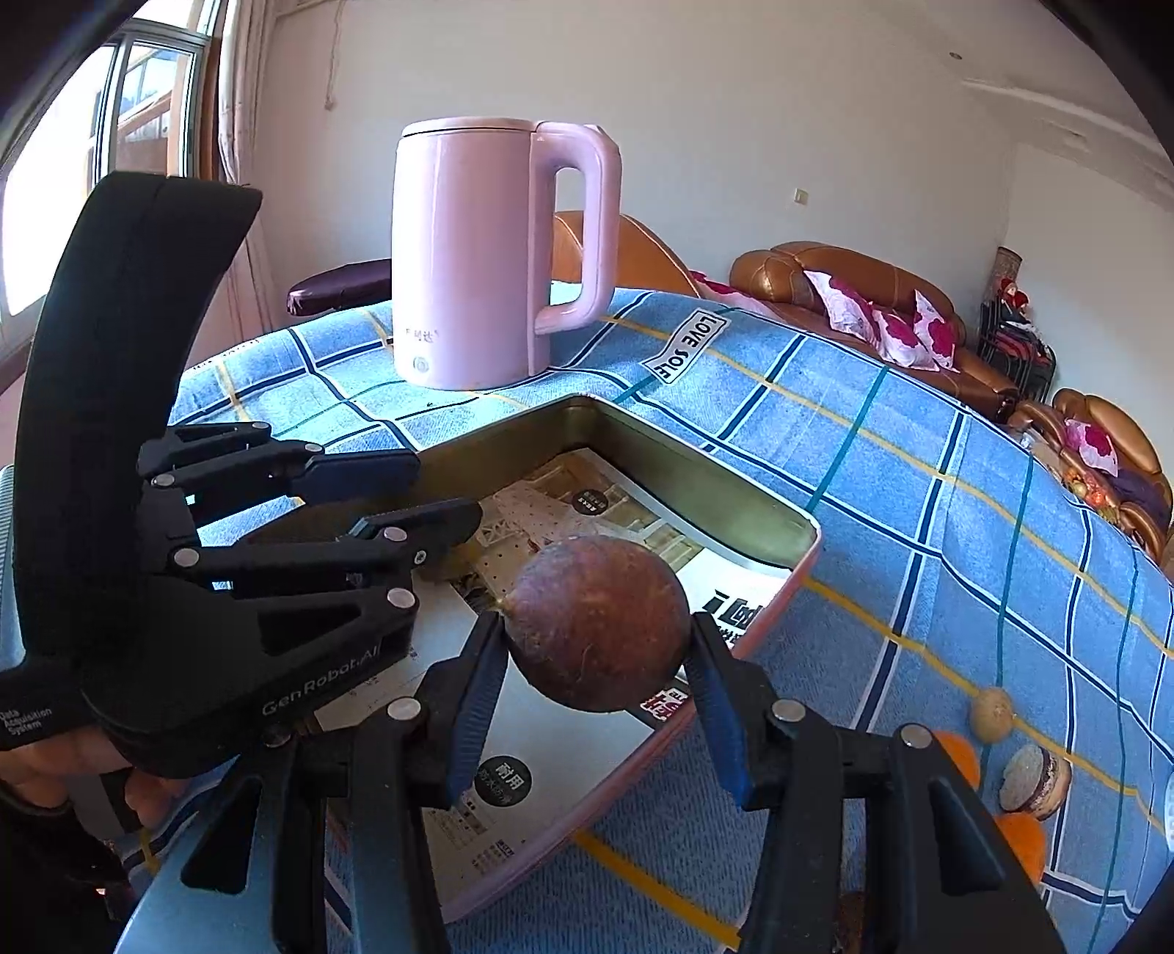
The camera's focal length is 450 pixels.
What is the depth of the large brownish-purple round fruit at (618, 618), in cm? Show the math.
Physical size ≈ 4.2 cm
Endpoints: (510, 642), (686, 604)
Apparent size = √((686 − 510)² + (642 − 604)²) = 180 px
Depth = focal length × physical size ÷ apparent size = 450 × 4.2 ÷ 180 = 10.5 cm
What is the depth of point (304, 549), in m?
0.097
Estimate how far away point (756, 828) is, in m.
0.116
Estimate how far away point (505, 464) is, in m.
0.235
